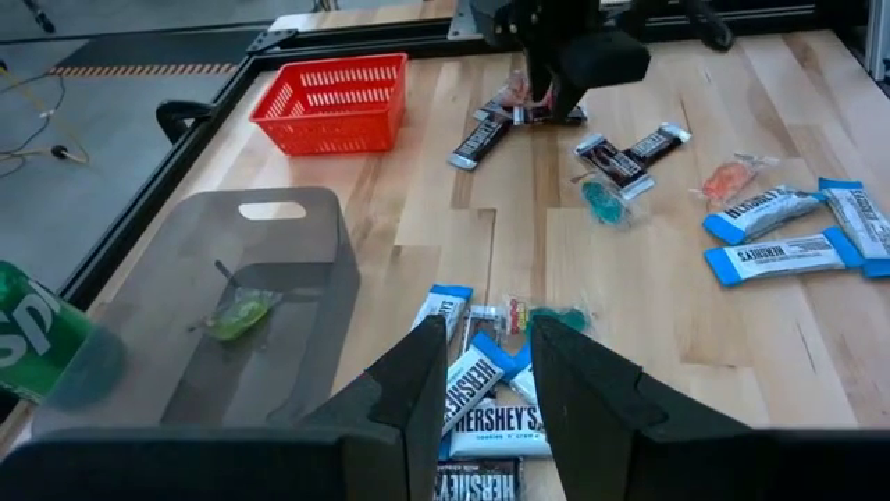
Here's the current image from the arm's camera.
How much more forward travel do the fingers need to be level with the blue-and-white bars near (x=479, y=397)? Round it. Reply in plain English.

The forward offset of the blue-and-white bars near (x=479, y=397) from the gripper's fingertips along the gripper's axis is 5 inches.

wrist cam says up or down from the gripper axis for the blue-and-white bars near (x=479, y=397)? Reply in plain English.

To be aimed dead at the blue-and-white bars near (x=479, y=397), I should move in my camera view down.

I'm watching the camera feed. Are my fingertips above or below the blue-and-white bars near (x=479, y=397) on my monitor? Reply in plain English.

The fingertips appear above the blue-and-white bars near (x=479, y=397) in the photo.

